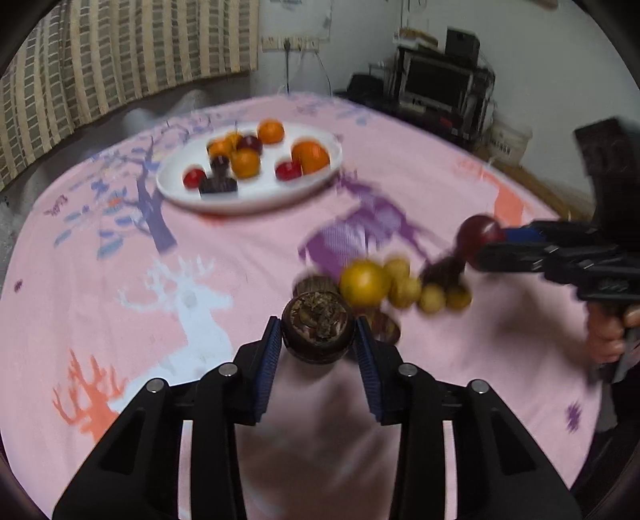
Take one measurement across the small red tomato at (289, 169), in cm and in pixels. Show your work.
Real span ≈ 3.1 cm
Opposite edges: (275, 173), (301, 167)
Span in the image = √((301 - 275)² + (173 - 167)²) = 27 px
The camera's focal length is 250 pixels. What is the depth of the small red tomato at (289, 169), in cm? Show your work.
Depth = focal length × real span / span in the image = 250 × 3.1 / 27 = 28.7 cm
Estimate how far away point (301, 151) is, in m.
0.272
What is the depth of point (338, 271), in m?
0.209
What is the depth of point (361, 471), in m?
0.106
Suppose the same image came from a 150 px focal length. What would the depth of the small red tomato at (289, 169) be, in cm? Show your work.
Depth = focal length × real span / span in the image = 150 × 3.1 / 27 = 17.2 cm
